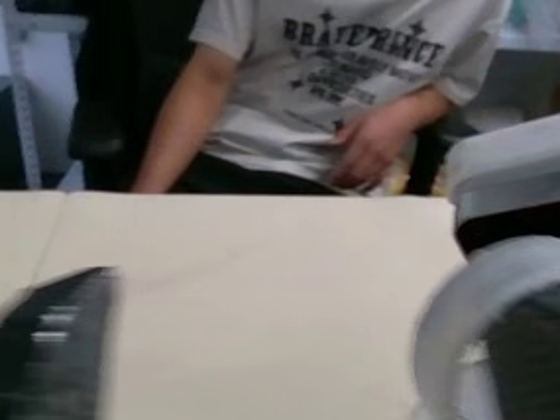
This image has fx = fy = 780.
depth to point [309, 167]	49.2 inches.
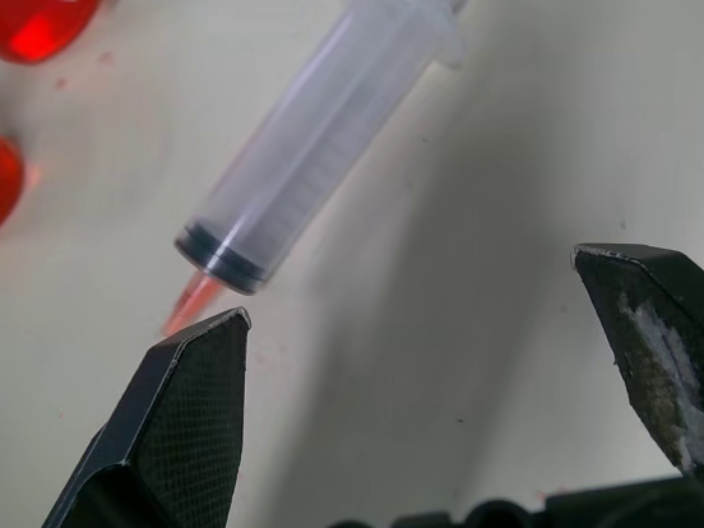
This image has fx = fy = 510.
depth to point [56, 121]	9.9 inches.
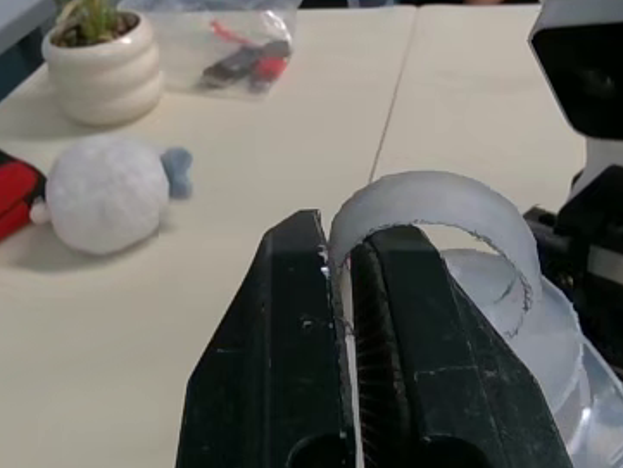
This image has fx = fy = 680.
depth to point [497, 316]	3.9 inches.
